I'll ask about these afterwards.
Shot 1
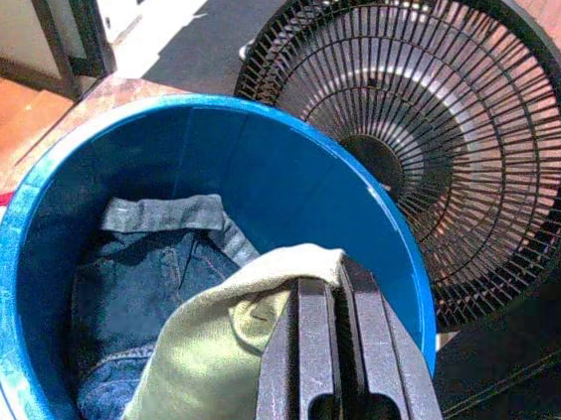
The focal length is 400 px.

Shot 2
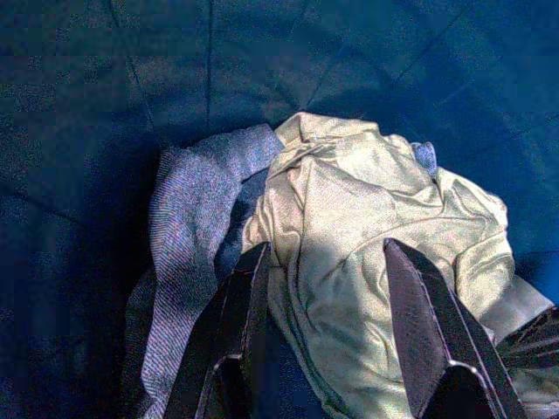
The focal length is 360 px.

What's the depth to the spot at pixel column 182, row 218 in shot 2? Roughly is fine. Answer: ~7in
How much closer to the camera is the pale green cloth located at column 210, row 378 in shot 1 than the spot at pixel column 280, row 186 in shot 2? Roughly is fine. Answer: 4in
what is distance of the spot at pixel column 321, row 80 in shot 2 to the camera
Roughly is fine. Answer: ~9in
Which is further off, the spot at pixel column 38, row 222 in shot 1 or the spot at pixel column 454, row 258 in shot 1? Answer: The spot at pixel column 454, row 258 in shot 1
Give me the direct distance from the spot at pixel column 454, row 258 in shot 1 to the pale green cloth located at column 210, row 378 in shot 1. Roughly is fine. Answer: ~13in
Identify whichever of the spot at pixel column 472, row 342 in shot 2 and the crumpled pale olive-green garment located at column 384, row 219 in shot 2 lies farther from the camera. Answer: The crumpled pale olive-green garment located at column 384, row 219 in shot 2
